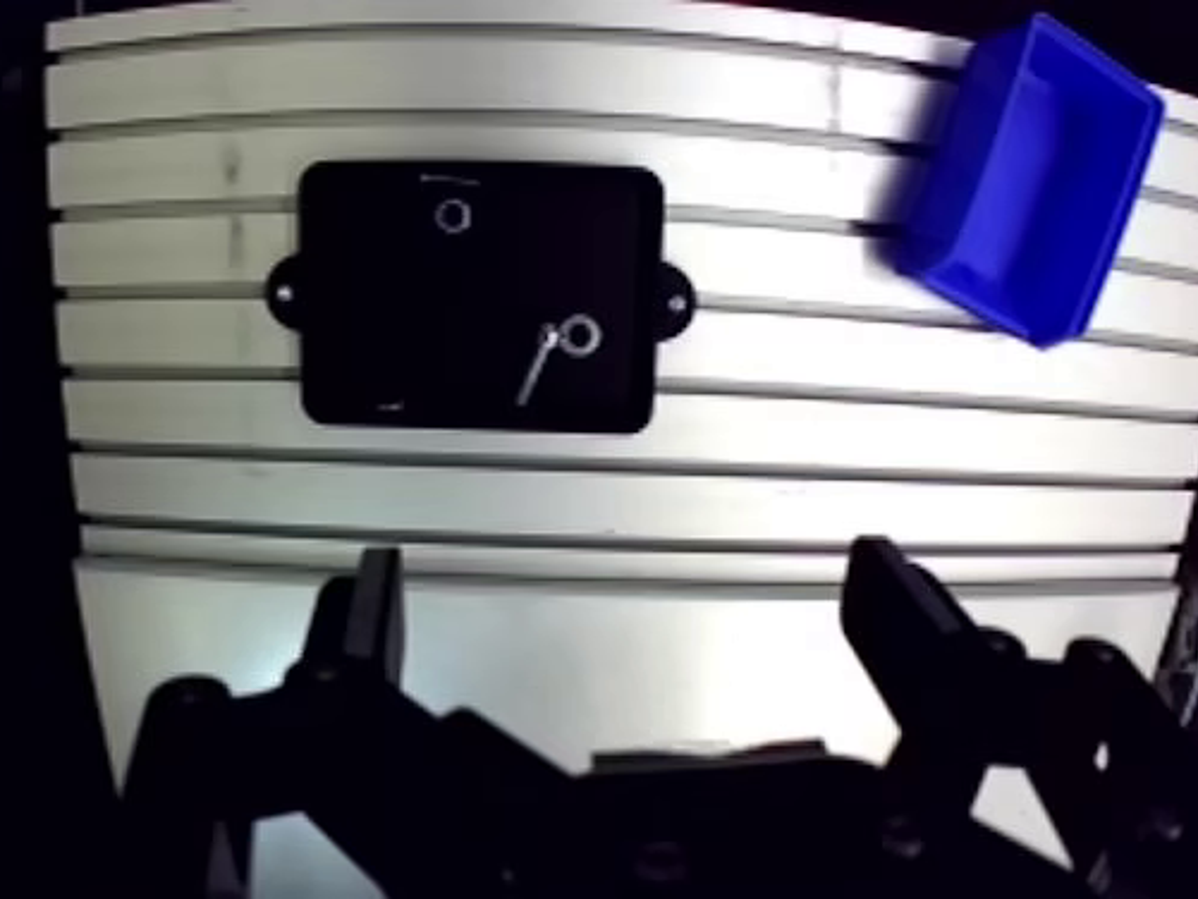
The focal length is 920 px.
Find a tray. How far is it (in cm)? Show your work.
Pixel: (388, 312)
Opposite edges: (264, 289), (694, 302)
Size in the image = sqrt((694 - 264)^2 + (302 - 289)^2) = 430 px
Real size: about 24.4 cm
Depth = focal length * real size / size in the image = 920 * 24.4 / 430 = 52.2 cm
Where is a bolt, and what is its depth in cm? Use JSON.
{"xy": [536, 371], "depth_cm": 51.4}
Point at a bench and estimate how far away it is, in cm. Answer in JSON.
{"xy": [412, 503], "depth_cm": 55.5}
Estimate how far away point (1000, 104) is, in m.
0.400
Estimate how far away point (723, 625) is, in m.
0.560
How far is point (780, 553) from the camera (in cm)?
55.2
